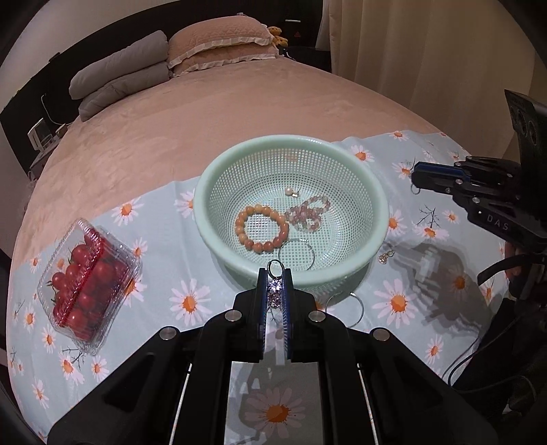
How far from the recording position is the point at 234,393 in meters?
0.155

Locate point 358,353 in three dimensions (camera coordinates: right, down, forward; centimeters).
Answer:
(3.1, 4.8, 6.2)

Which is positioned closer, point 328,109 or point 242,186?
point 242,186

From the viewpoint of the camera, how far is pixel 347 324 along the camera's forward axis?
20.2 centimetres

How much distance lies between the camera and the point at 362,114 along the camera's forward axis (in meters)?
0.495

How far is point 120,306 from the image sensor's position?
0.673 ft

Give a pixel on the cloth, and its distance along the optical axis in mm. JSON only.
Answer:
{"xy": [163, 304], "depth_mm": 211}

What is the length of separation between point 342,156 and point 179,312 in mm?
277

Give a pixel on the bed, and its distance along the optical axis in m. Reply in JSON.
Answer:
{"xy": [205, 112], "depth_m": 0.498}

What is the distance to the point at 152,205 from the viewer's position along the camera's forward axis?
0.292m

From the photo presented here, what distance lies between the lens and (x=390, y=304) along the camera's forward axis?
0.209m

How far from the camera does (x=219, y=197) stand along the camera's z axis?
24.6cm

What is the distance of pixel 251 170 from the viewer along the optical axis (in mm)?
284

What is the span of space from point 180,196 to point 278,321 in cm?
22.8

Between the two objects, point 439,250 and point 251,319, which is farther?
point 439,250

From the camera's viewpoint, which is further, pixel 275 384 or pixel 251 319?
pixel 275 384

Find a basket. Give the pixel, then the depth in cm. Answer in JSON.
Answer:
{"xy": [372, 202], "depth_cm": 22.1}

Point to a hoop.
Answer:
(296,253)

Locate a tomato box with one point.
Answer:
[87, 287]

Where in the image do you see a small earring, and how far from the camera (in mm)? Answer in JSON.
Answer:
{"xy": [385, 256], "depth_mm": 254}

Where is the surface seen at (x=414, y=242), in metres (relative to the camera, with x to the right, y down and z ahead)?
(0.211, 0.028, 0.264)

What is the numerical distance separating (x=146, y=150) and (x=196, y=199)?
1.054 ft

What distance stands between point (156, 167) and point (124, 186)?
74mm
